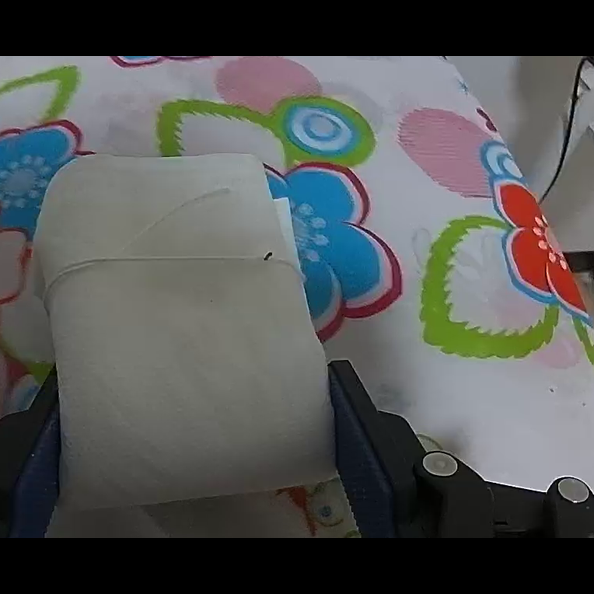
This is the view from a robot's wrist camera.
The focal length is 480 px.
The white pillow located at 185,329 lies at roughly 10.3 centimeters from the camera.
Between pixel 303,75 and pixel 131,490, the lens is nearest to pixel 131,490.
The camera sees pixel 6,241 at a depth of 15.5 centimeters.
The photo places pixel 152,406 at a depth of 9.4 centimeters.
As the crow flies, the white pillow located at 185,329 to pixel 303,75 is 18.0 centimeters.
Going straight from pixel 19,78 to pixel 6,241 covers 12.1 centimeters.
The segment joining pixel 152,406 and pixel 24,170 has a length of 14.0 centimeters.
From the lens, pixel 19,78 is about 21.0 centimeters away.
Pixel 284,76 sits 22.9 centimeters from the camera.
